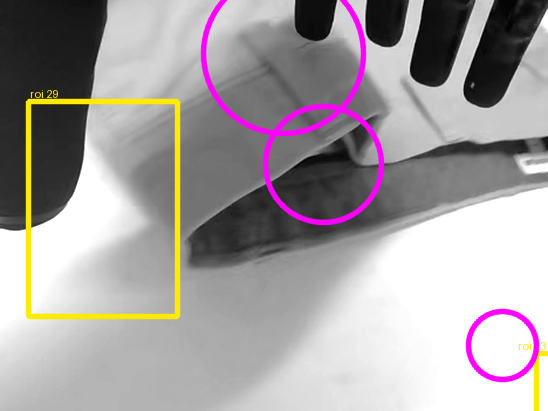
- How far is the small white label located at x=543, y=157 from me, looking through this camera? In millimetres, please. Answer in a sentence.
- The small white label located at x=543, y=157 sits 319 mm from the camera.
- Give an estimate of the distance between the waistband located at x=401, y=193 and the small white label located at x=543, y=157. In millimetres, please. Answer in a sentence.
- The distance separating the waistband located at x=401, y=193 and the small white label located at x=543, y=157 is roughly 150 mm.
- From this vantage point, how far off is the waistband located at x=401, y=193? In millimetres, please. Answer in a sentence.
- The waistband located at x=401, y=193 sits 245 mm from the camera.
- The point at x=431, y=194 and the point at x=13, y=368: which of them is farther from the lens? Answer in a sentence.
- Between the point at x=431, y=194 and the point at x=13, y=368, the object deeper in the scene is the point at x=431, y=194.
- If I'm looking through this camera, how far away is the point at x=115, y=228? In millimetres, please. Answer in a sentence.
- The image puts the point at x=115, y=228 at a depth of 179 mm.
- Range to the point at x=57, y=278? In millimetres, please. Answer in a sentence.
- From the viewpoint of this photo, the point at x=57, y=278 is 163 mm away.
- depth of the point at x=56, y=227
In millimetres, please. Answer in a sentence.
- The distance from the camera to the point at x=56, y=227 is 172 mm.
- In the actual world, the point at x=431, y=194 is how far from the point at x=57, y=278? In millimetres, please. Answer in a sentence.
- The segment joining the point at x=431, y=194 and the point at x=57, y=278 has a length of 189 mm.
